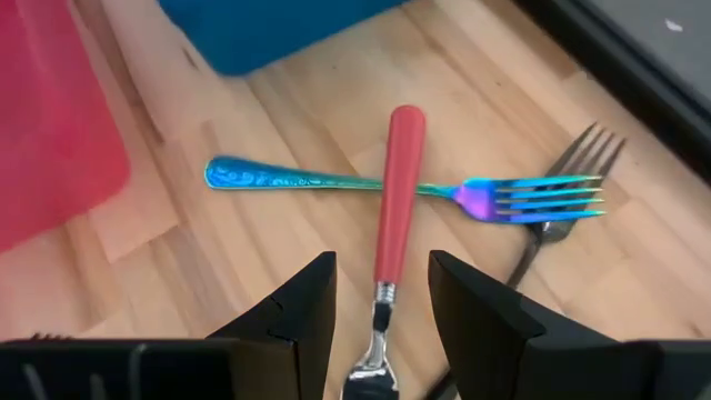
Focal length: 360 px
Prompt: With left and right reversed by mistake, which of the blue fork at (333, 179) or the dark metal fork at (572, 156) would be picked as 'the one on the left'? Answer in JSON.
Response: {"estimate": "the dark metal fork"}

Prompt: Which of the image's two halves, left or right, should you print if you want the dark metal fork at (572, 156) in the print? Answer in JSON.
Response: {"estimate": "right"}

